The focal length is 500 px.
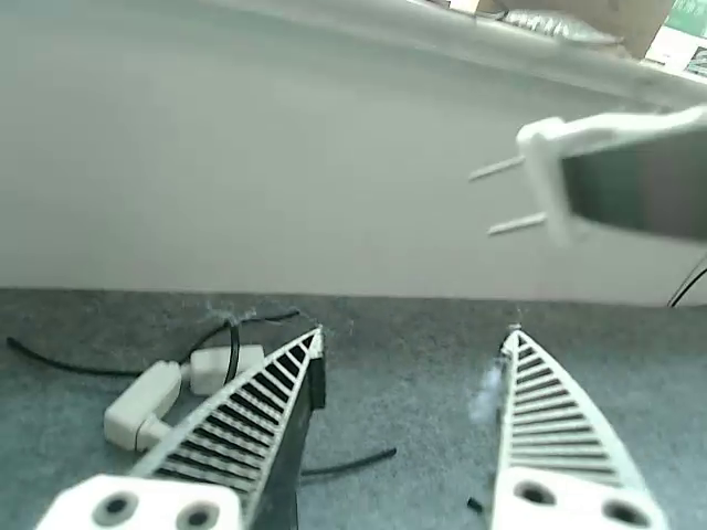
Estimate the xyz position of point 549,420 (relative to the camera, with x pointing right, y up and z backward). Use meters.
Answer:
(0.036, -0.029, -0.093)

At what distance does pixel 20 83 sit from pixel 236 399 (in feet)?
1.09

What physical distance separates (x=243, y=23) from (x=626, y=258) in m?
0.49

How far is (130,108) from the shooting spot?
35.0 cm

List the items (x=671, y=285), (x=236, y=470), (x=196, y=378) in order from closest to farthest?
(x=236, y=470) → (x=196, y=378) → (x=671, y=285)

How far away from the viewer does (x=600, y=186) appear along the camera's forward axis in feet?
0.23

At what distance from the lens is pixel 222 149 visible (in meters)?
0.38

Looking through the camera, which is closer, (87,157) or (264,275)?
(87,157)

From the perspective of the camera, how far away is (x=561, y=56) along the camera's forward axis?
0.39m

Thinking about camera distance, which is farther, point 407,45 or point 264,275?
point 264,275

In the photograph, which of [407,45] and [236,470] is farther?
[407,45]

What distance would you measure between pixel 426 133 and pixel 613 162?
1.216 feet

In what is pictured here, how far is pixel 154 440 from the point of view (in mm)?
293

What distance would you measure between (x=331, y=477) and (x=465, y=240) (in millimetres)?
275

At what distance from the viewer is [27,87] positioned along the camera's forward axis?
1.070ft

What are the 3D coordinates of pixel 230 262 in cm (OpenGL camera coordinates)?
(-11.1, 0.4, -44.3)

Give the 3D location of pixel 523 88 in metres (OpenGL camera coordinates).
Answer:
(0.142, 0.150, -0.422)

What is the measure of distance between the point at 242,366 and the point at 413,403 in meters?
0.14

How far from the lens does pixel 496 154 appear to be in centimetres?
45.3

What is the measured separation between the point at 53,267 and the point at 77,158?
0.324 feet

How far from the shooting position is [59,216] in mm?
380

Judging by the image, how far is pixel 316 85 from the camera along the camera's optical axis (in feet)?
1.23

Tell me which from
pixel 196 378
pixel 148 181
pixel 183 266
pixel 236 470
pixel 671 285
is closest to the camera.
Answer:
pixel 236 470
